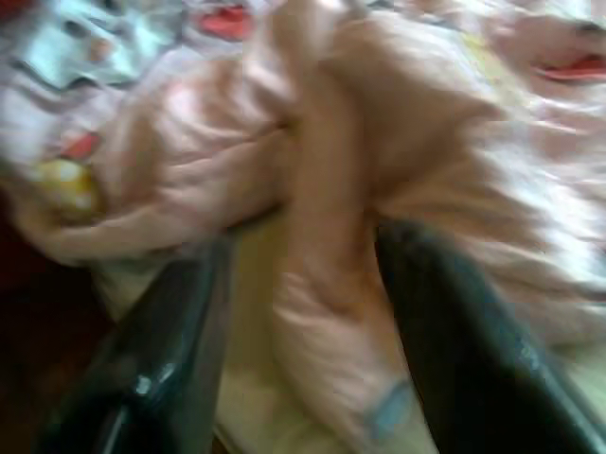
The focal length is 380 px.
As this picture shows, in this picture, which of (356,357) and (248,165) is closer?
(356,357)

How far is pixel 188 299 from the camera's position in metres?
0.065

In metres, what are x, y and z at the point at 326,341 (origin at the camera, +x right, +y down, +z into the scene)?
(0.015, 0.066, 0.213)

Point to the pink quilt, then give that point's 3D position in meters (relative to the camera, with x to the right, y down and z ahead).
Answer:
(323, 188), at (0.014, -0.023, 0.238)

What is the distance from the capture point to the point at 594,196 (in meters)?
0.264

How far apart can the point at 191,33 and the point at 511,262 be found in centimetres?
38.7

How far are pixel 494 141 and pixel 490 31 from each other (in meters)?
0.226

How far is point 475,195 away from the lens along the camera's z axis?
7.55 inches

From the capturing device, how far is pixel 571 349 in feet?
0.777

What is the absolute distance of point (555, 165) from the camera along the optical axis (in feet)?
0.955

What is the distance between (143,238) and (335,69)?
16.8cm

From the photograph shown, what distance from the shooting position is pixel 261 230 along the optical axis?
0.896 feet

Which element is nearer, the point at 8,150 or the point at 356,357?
the point at 356,357

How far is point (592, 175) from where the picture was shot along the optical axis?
10.85 inches

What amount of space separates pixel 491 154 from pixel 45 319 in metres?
0.906

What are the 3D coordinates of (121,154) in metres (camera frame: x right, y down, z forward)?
(-0.126, -0.050, 0.264)

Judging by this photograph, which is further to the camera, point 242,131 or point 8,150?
point 8,150

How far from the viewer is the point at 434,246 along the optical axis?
76 mm
